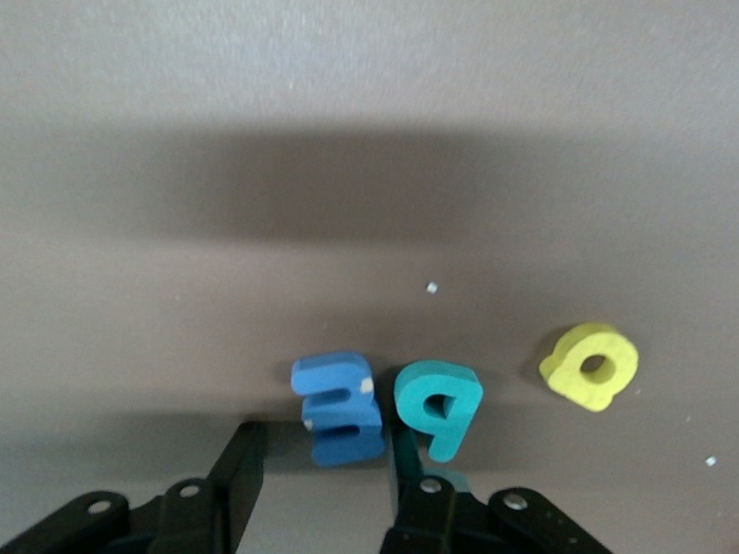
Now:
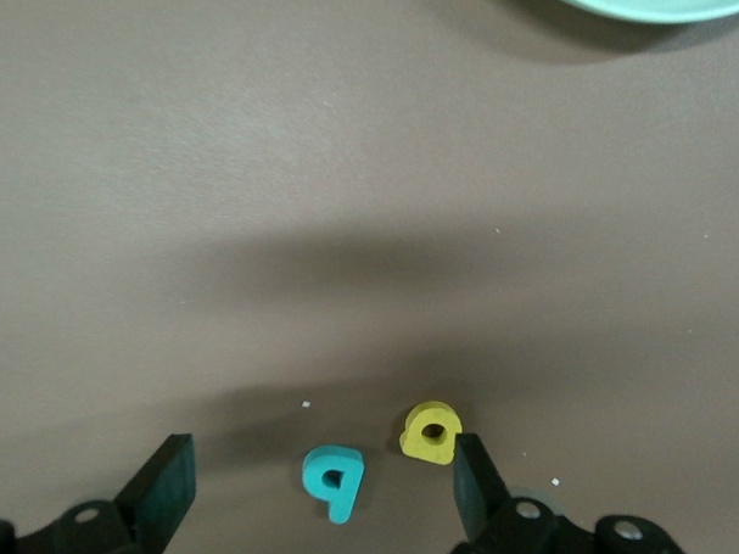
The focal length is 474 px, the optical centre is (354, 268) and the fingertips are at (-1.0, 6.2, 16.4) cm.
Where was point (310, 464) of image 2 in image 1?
[410, 384]
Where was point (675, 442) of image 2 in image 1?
out of view
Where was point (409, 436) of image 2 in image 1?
[564, 365]
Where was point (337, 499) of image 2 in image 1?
[442, 433]
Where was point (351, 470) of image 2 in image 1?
[464, 397]
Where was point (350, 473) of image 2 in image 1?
[462, 400]
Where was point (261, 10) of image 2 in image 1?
out of view
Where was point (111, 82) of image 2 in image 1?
out of view
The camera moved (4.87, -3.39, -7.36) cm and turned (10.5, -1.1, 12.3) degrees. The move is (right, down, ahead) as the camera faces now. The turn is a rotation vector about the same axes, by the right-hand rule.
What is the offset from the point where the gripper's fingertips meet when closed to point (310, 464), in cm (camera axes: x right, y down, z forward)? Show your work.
Same point in image 1: (410, 384)
Lens distortion: small
With the camera's turn undone = (410, 384) rotated by (-10.5, 1.1, -12.3) degrees = (458, 464)
Disparity in x = 458 - 310 = 148 px
Pixels from centre = 458 - 354 = 104 px
Depth = (focal length * move right - pixels from centre * move ahead) / disparity = (474 * 4.87 - 104 * (-7.36)) / 148 = (2308.38 - (-765.44)) / 148 = 3073.82 / 148 = 20.8 cm
Right of the camera = (x - centre x) * depth / focal length = (310 - 354) * 20.8 / 474 = -1.9 cm
Down from the camera = (y - centre y) * depth / focal length = (464 - 268) * 20.8 / 474 = 8.6 cm
Offset = (right, down, depth) - fingertips = (-1.9, 8.6, 20.8) - (-1.0, 6.2, 16.4) = (-0.9, 2.4, 4.4) cm
Between the fingers? no
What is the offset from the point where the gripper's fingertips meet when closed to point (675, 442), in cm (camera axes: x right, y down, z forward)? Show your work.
Same point in image 1: out of view, so can't triangulate
Estimated depth: about 22.7 cm
Right of the camera: about 15.6 cm
Down from the camera: about 8.5 cm
Offset = (right, down, depth) - fingertips = (15.6, 8.5, 22.7) - (-1.0, 6.2, 16.4) = (16.6, 2.3, 6.3) cm
Between the fingers? no
